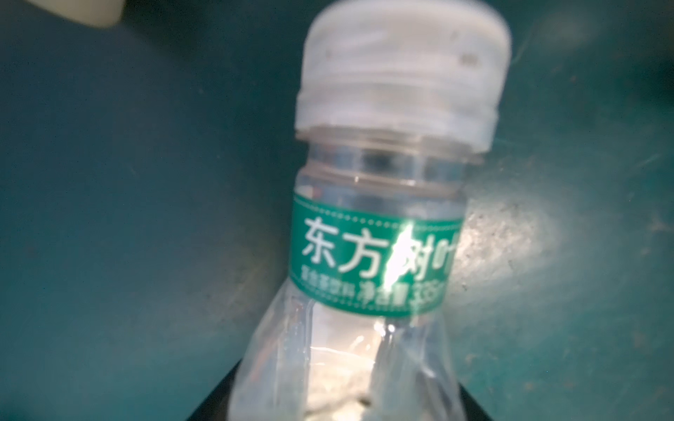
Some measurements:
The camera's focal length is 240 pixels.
> How far does pixel (561, 202) lie from the point of view of this shot in cm?
8.0 cm
> What is the distance between the camera and pixel (572, 178) in cm?
7.7 cm
> Say how far pixel (201, 338) is from pixel (572, 178). I need it in cm.
16.5 cm
